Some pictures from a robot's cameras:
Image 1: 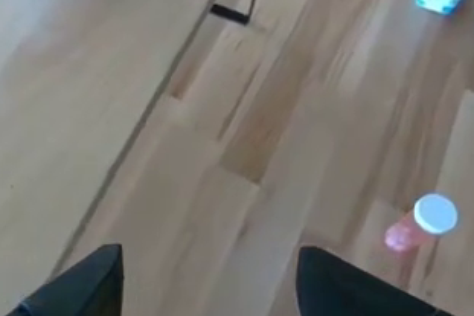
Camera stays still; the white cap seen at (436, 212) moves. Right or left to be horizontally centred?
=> left
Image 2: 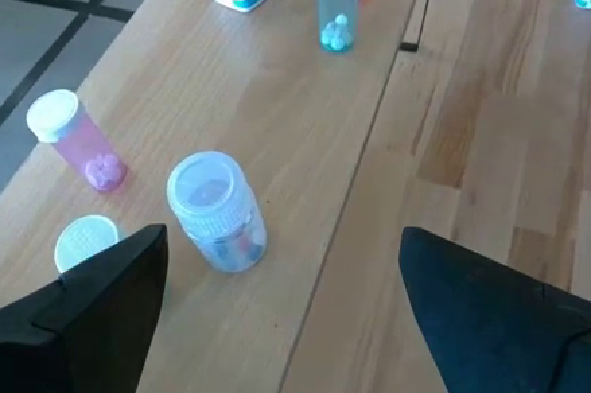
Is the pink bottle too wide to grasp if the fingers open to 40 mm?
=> no
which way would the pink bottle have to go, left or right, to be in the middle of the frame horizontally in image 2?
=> right
